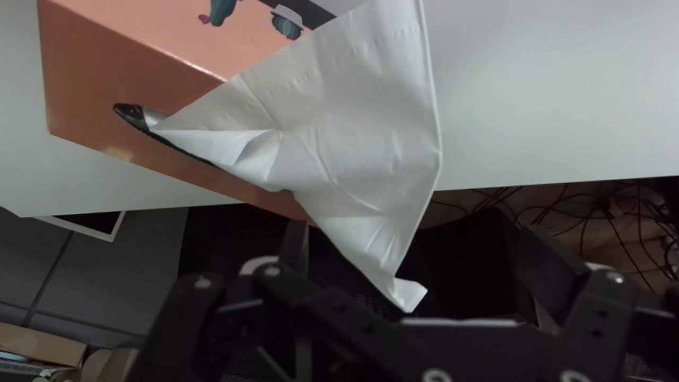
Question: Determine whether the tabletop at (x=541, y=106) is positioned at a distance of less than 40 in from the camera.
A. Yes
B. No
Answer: A.

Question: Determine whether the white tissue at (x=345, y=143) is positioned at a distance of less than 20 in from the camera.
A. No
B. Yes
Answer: B.

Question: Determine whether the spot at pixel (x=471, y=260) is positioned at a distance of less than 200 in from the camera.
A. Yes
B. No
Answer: A.

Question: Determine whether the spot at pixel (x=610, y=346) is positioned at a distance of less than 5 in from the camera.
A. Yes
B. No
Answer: A.

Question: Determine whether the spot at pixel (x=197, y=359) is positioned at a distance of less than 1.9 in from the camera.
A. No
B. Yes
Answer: A.

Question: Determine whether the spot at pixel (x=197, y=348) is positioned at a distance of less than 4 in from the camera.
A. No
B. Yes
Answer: B.

